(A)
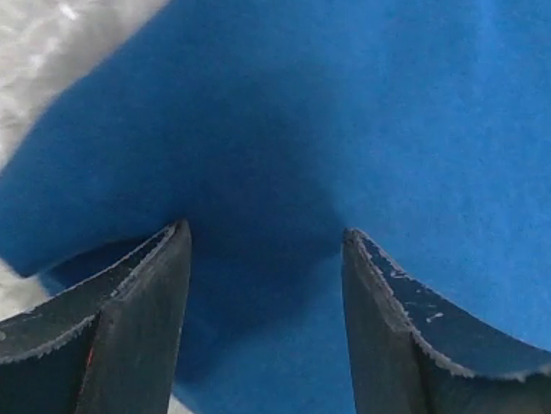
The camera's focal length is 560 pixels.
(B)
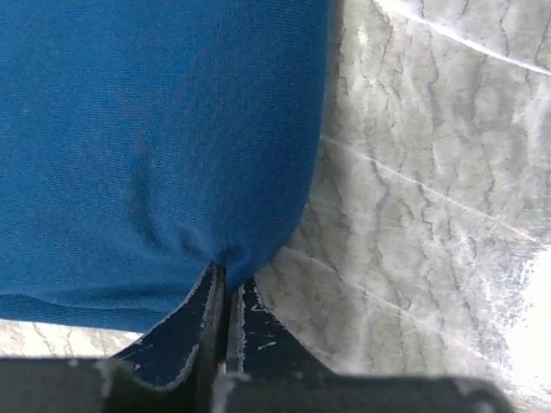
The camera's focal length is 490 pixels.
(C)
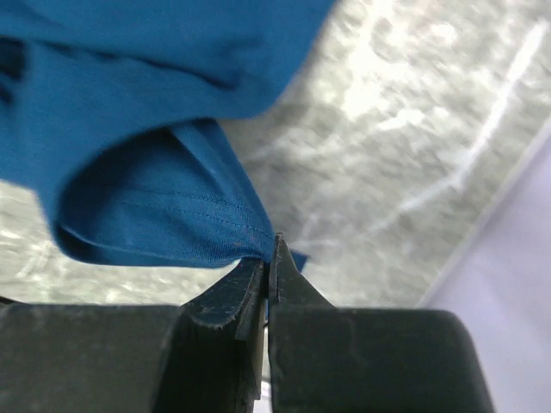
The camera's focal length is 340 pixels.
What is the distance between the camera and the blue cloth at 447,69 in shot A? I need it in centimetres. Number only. 18.2
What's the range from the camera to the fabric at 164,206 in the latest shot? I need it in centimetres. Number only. 17.4
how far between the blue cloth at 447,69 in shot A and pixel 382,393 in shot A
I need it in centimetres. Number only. 12.6
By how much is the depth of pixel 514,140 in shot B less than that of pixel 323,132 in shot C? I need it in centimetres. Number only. 7.5
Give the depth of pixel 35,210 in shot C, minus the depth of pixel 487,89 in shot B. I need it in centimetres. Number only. 9.5
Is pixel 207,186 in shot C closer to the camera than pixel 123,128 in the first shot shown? No.
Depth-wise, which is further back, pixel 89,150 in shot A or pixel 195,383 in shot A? pixel 195,383 in shot A
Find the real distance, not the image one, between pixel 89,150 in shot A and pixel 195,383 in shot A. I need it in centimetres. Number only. 7.4
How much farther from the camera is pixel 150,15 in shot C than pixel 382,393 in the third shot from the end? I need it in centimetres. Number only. 8.9
